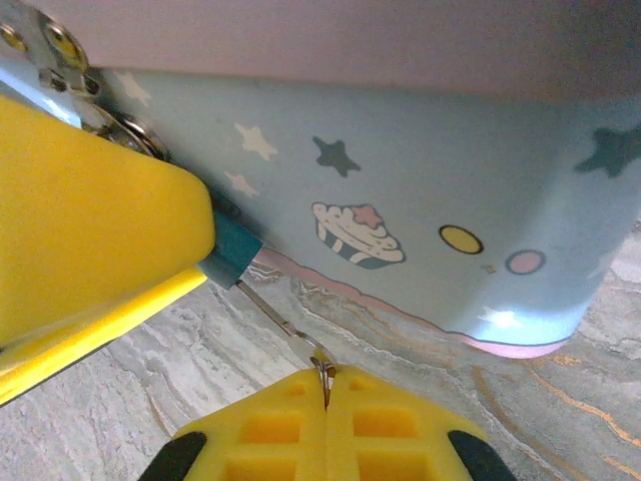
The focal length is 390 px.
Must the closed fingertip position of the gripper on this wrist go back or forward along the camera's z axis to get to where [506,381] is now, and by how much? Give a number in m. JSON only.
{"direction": "forward", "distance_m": 0.028}

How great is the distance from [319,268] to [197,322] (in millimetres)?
106

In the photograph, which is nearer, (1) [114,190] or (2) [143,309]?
(1) [114,190]

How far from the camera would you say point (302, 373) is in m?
0.09

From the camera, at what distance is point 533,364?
0.12m

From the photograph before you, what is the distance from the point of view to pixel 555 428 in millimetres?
113

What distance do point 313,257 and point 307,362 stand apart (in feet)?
0.26

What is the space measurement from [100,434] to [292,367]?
10.0 cm

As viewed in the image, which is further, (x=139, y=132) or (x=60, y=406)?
(x=60, y=406)

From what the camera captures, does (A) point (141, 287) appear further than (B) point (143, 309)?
No

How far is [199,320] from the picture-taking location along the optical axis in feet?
0.56

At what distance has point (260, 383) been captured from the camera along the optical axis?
152 mm

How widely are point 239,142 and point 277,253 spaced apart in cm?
3.1

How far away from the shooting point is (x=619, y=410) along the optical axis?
10.9 centimetres

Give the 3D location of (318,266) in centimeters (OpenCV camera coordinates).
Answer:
(-0.1, 0.5, 8.2)

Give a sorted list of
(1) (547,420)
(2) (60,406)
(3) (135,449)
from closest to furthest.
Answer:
(1) (547,420) → (3) (135,449) → (2) (60,406)

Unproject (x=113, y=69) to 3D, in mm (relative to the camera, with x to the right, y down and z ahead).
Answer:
(-33, -27, 61)

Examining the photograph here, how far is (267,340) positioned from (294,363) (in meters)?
0.01

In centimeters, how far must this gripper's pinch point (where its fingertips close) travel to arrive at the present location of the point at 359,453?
3.5

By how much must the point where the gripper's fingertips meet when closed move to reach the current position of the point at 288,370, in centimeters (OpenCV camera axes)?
(-1.4, 1.4, 5.5)

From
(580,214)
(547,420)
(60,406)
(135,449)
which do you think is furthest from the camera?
(60,406)

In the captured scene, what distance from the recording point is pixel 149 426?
16.6cm

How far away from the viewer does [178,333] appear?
0.17m

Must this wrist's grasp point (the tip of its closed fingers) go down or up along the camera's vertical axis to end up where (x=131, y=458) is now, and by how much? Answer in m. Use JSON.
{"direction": "down", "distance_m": 0.057}

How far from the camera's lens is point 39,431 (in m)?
0.19

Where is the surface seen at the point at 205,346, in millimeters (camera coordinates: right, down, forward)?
(-49, 45, 165)
